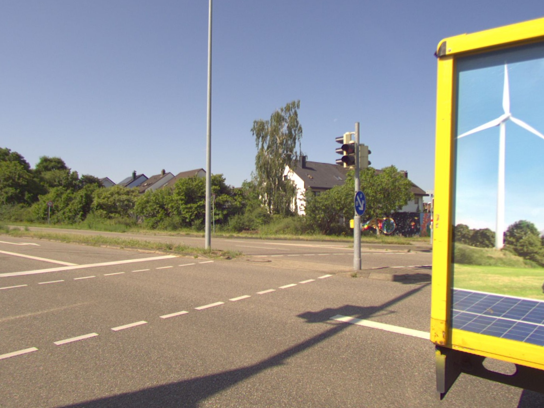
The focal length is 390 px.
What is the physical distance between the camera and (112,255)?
39.6ft

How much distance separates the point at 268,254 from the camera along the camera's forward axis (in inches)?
547

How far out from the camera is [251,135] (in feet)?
131

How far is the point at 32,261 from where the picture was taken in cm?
1070

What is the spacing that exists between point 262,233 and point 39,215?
112ft

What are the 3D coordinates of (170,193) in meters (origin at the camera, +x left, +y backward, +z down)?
(9.74, -36.81, -0.93)

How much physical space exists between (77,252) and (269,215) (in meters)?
22.5

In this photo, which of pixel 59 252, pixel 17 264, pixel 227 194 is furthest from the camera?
pixel 227 194

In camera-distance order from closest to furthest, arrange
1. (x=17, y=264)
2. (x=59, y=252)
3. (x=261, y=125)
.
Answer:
(x=17, y=264) < (x=59, y=252) < (x=261, y=125)

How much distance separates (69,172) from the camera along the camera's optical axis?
71816mm

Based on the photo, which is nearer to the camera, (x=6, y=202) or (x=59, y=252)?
(x=59, y=252)

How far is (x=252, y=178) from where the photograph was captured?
4294 centimetres

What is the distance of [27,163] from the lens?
6852cm

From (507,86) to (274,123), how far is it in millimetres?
37870

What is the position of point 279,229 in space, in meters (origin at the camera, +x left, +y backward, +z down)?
(-0.48, -30.46, 1.90)

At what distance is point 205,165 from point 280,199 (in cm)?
2614

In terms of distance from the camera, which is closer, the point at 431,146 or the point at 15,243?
the point at 431,146

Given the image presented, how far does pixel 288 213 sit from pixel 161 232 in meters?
13.8

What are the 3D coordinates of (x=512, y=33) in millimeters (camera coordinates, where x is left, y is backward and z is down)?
(-1041, -1814, -722)

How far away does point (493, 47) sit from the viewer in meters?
1.92

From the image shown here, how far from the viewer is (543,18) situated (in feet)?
5.74

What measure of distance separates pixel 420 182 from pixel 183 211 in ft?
105

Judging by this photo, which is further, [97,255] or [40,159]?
[40,159]
